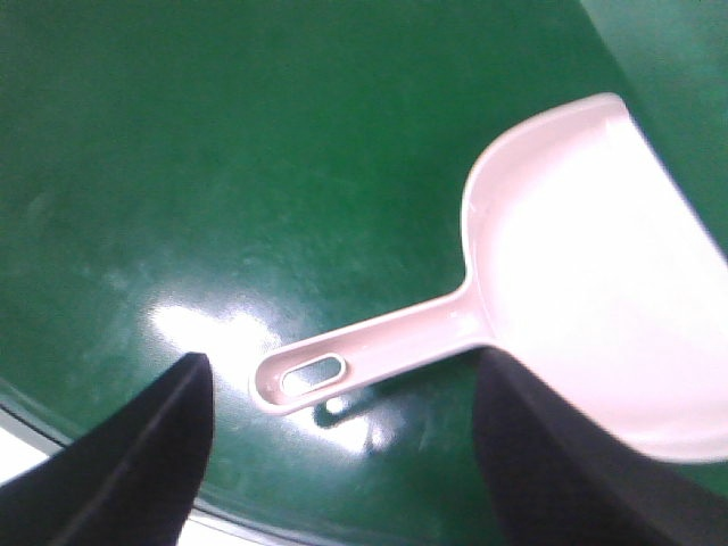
Q1. Work out how far left or right the beige-pink plastic scoop dustpan at (592,262) is from the claw.
A. 16.0 centimetres to the left
B. 16.0 centimetres to the right
A1. B. 16.0 centimetres to the right

Q2. how much further does the gripper need to advance to be level with the beige-pink plastic scoop dustpan at (592,262)
A. 22.9 centimetres
B. 10.7 centimetres
C. 49.1 centimetres
D. 5.0 centimetres
A2. A. 22.9 centimetres

